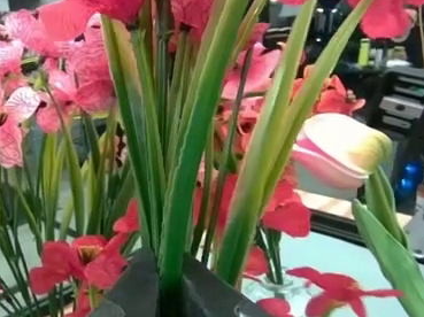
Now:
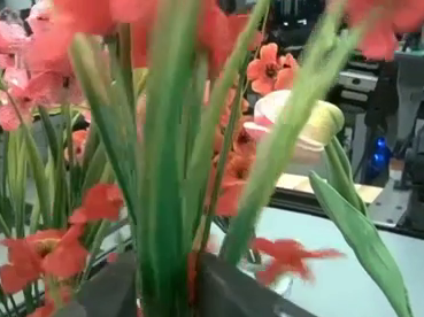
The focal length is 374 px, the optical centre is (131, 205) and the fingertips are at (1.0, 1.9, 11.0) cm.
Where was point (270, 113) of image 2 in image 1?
[315, 136]
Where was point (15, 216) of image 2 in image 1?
[46, 218]
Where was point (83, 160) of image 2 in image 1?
[122, 170]
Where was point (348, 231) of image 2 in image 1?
[387, 263]
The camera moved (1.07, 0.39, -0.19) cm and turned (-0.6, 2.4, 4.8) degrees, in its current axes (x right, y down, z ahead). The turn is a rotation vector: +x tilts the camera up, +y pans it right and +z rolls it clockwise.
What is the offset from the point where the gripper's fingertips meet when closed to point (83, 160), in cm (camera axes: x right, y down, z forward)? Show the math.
Same point in image 1: (122, 170)
Lens distortion: small
Without the rotation = (122, 170) rotated by (0.6, -2.4, -4.8) degrees = (103, 168)
Shift in x = 103 - 83 = 20 px
Pixels from centre = 103 - 131 = -28 px
Depth = (focal length * move right - pixels from centre * move ahead) / shift = (374 * 1.07 - (-28) * (-0.19)) / 20 = (400.18 - 5.32) / 20 = 394.86 / 20 = 19.7 cm
Right of the camera = (x - centre x) * depth / focal length = (83 - 131) * 19.7 / 374 = -2.5 cm
Down from the camera = (y - centre y) * depth / focal length = (160 - 205) * 19.7 / 374 = -2.4 cm
From the fingertips = (right, down, depth) - fingertips = (-2.5, -2.4, 19.7) - (1.0, 1.9, 11.0) = (-3.5, -4.3, 8.7) cm
If I closed now, would that point be between the fingertips? no
